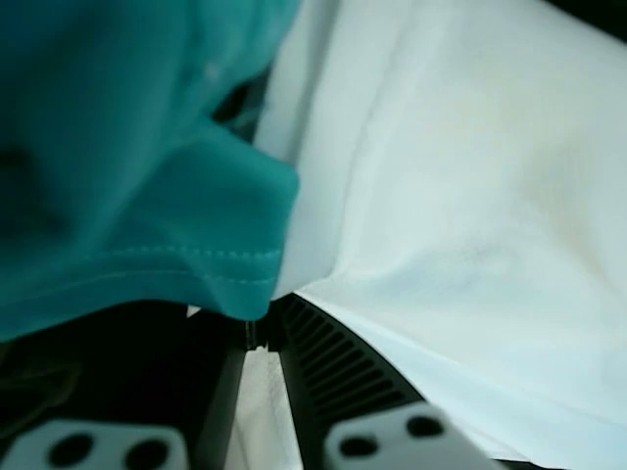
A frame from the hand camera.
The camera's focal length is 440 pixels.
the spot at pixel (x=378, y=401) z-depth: 8.6cm
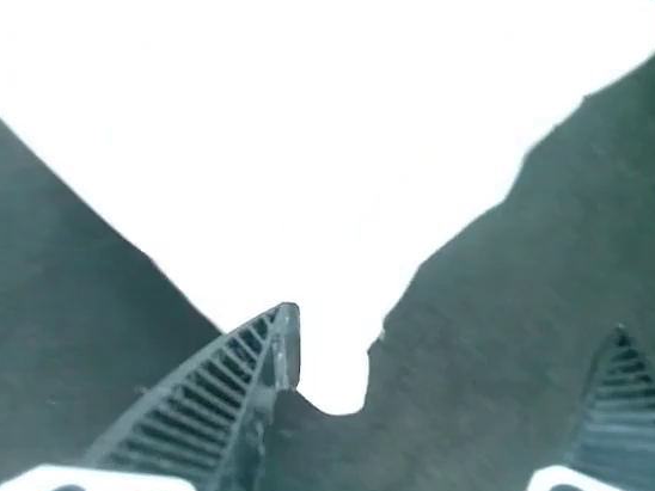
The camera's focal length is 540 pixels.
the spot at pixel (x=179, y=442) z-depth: 8.8cm
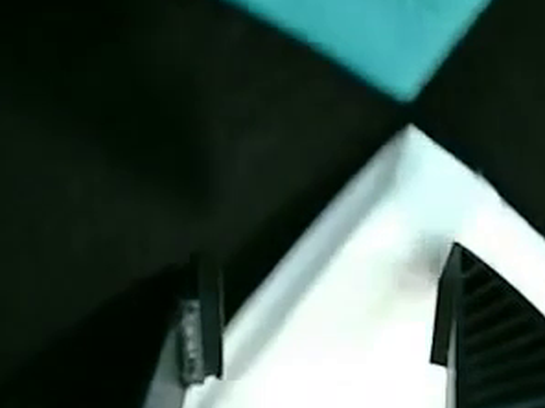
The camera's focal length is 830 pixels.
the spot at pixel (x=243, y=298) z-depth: 15.6cm
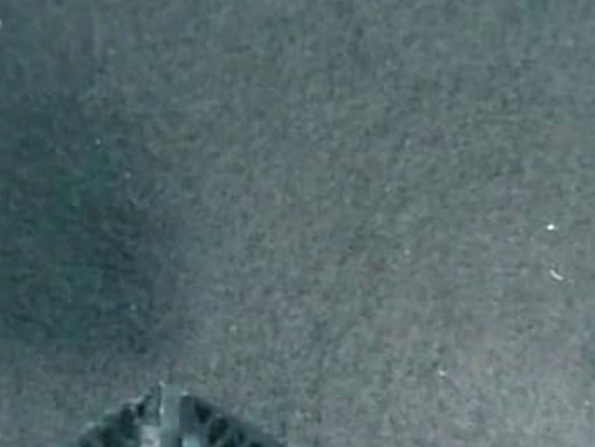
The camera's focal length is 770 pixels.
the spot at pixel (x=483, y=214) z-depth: 15.1cm
